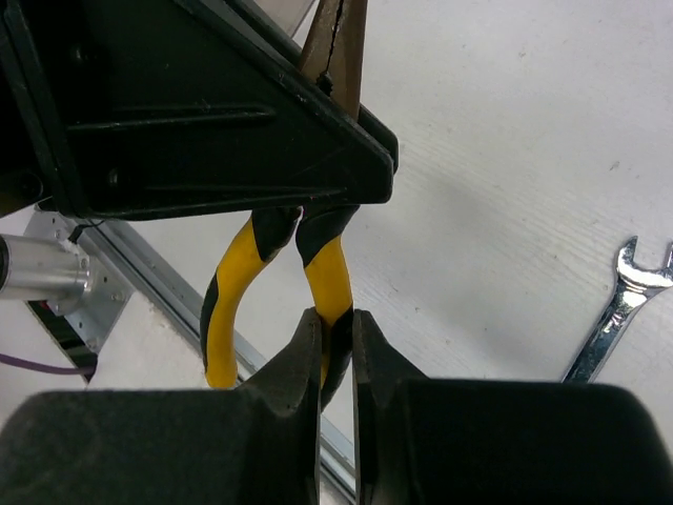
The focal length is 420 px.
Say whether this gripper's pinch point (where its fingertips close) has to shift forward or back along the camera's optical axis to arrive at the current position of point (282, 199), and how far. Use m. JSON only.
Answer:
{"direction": "back", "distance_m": 0.037}

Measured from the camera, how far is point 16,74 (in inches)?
3.50

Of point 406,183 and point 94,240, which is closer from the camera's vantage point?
point 406,183

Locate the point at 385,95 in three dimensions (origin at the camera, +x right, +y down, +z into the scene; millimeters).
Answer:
(35, -128, 330)

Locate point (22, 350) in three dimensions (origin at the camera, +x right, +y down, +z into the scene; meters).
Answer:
(-0.384, 0.115, 0.492)

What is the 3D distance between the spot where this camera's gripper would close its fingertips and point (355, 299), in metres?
0.177

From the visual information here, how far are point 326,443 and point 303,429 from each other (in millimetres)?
278

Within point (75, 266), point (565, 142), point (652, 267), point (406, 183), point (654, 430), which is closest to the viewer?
point (654, 430)

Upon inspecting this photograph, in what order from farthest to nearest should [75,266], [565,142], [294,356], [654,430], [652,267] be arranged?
1. [75,266]
2. [565,142]
3. [652,267]
4. [294,356]
5. [654,430]

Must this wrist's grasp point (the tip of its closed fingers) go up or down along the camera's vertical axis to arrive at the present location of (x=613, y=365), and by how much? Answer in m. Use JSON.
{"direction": "down", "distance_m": 0.044}

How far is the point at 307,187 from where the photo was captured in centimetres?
11.0

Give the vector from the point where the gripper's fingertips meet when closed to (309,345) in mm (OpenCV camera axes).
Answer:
(-6, 0, -43)

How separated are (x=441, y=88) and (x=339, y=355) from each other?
0.801 feet

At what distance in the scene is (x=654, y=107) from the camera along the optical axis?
0.833 feet

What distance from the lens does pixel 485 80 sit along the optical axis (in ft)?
0.978

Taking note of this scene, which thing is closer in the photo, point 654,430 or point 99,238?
point 654,430

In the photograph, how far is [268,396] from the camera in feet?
0.243

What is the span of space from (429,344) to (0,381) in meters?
0.531

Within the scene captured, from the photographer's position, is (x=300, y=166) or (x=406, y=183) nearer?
(x=300, y=166)

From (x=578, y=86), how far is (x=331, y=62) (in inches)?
9.37

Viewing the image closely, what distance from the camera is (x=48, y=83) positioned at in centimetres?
8.9

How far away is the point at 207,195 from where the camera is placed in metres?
0.111

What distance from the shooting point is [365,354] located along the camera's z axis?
0.098 meters

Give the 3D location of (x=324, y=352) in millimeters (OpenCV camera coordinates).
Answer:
(-6, 33, 141)

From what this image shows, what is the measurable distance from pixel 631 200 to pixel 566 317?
83 mm

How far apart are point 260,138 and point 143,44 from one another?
0.108 feet

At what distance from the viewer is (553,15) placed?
0.283 m
